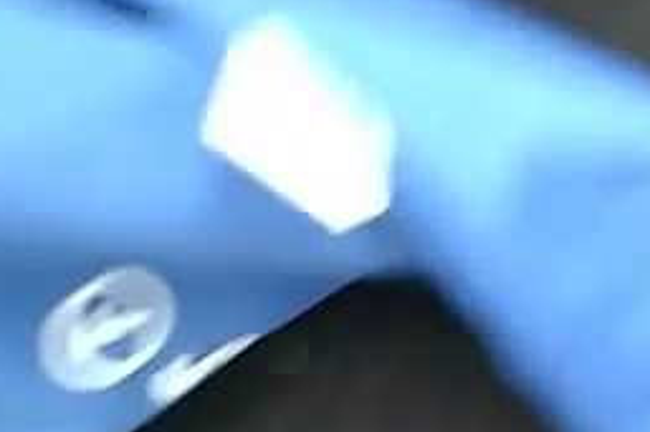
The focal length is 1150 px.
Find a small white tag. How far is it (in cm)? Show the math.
Pixel: (282, 114)
Opposite edges: (220, 65), (391, 183)
Span in pixels = √((391 − 220)² + (183 − 65)²) = 208 px
Actual span ≈ 2.6 cm
Depth = focal length × actual span / span in pixels = 1150 × 2.6 / 208 = 14.4 cm
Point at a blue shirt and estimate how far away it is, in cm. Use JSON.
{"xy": [6, 170], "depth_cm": 14.0}
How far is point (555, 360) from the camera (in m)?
0.156
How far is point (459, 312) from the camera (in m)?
0.158
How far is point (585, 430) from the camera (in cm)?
15.9
